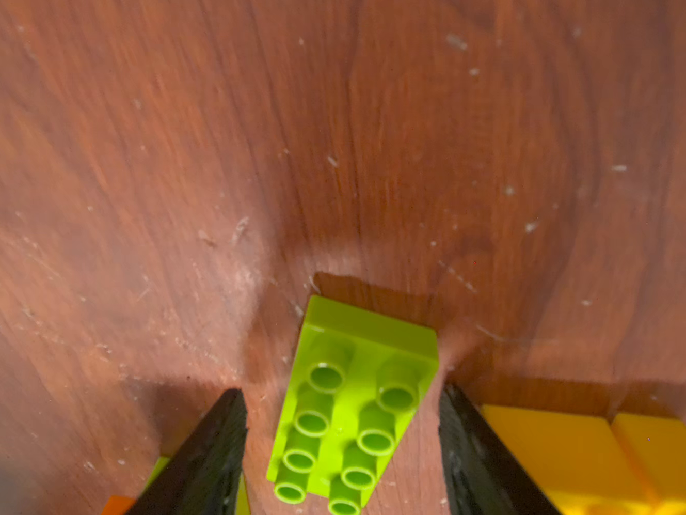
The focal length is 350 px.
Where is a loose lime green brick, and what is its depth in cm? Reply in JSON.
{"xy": [358, 407], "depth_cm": 8.3}
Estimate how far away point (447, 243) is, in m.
0.07
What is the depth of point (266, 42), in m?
0.06
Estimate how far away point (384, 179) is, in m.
0.07
